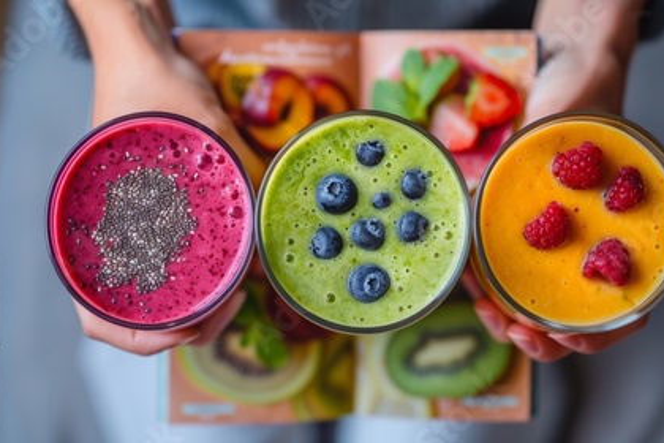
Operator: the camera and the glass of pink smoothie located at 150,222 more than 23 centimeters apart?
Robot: yes
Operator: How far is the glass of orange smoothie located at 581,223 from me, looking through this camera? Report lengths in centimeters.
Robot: Its depth is about 48.9 centimeters.
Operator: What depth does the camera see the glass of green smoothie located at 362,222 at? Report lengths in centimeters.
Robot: Estimated at 48.0 centimeters.
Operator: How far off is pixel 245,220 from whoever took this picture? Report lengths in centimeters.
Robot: The depth is 48.9 centimeters.
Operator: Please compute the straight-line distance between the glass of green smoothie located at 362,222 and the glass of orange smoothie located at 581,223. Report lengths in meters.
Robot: My estimate is 0.085 meters.
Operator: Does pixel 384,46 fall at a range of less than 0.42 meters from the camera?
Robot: no
